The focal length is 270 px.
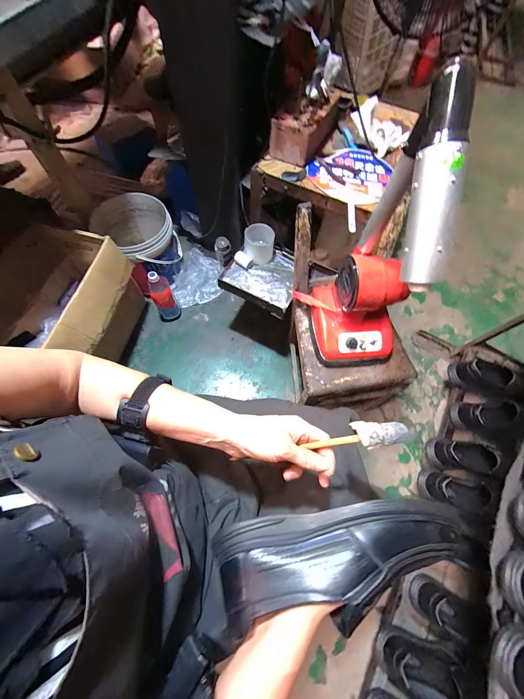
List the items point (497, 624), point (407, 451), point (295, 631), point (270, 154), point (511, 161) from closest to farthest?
1. point (295, 631)
2. point (497, 624)
3. point (270, 154)
4. point (407, 451)
5. point (511, 161)

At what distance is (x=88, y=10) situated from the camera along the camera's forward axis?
50.7 cm

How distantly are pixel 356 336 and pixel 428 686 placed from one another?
2.473 ft

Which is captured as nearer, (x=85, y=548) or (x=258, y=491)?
(x=85, y=548)

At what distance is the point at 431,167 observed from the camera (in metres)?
0.334

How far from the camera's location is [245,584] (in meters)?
0.261

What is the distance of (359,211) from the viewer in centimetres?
66.1

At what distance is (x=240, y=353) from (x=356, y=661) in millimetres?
881

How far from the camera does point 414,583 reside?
2.123 feet

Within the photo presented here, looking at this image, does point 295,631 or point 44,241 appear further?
point 44,241

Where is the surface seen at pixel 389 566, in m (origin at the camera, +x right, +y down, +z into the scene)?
(0.123, 0.209, 0.257)

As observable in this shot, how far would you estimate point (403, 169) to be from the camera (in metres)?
0.413

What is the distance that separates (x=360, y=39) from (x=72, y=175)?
151.3 centimetres

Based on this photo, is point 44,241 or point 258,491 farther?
point 44,241

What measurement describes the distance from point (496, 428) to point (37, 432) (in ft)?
3.194

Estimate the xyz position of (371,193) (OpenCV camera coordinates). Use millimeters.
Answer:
(266, -380, 652)

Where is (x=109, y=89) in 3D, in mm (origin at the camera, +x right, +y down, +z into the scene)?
(-503, -857, 880)

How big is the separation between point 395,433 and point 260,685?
25.2cm

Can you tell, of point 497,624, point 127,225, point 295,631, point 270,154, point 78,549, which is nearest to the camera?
point 78,549

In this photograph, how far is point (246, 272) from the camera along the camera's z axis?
0.792 metres

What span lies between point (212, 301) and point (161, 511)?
0.822 m

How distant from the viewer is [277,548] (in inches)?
10.63

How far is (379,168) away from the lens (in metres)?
0.696
